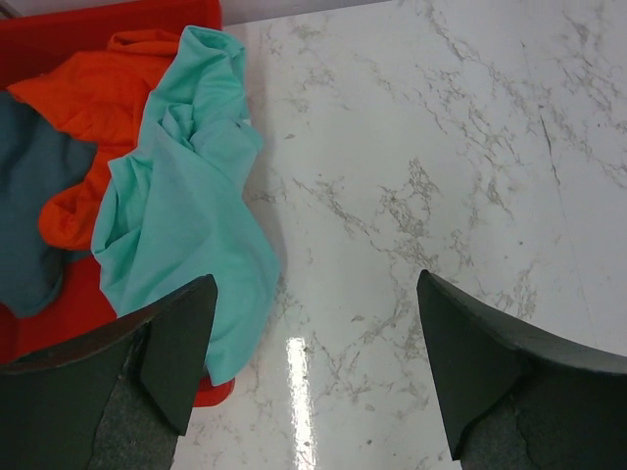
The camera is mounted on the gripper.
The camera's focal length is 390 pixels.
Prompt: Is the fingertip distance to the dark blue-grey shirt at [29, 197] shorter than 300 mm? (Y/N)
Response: N

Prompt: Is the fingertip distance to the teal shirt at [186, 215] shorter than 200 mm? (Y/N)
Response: N

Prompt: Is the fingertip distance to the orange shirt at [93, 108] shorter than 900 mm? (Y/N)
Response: Y

